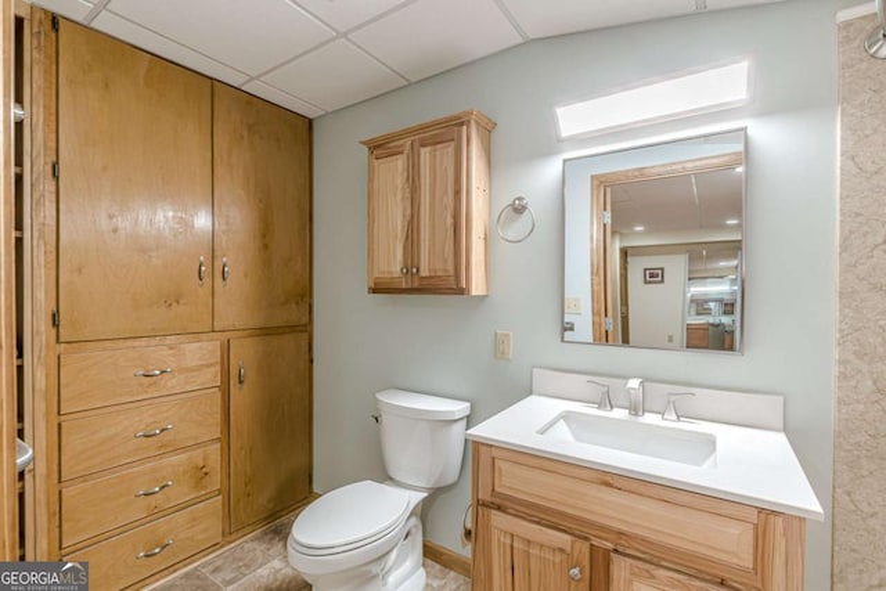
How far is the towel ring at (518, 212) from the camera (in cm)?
184.9
